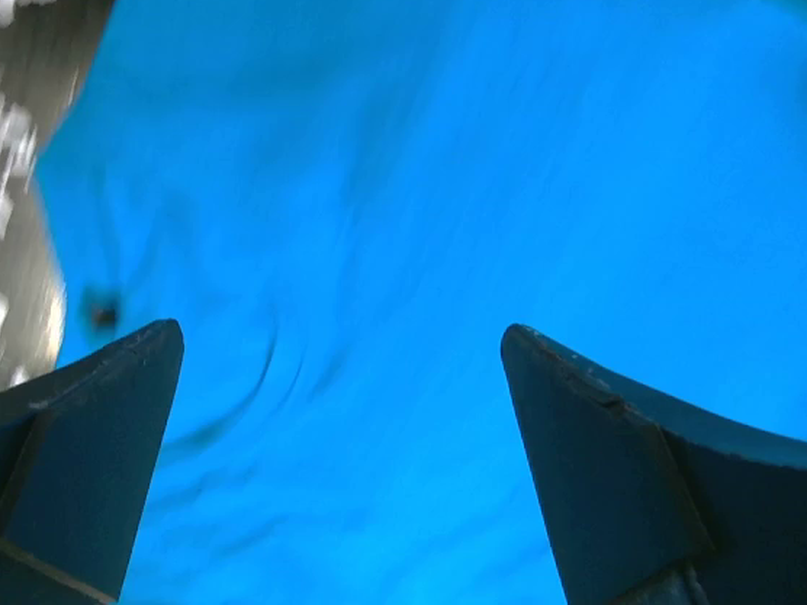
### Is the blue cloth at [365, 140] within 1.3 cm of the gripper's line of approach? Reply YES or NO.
NO

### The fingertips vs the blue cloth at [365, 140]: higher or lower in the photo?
lower

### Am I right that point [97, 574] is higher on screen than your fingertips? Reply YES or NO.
NO

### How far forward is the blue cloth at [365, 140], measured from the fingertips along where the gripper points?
11.6 cm

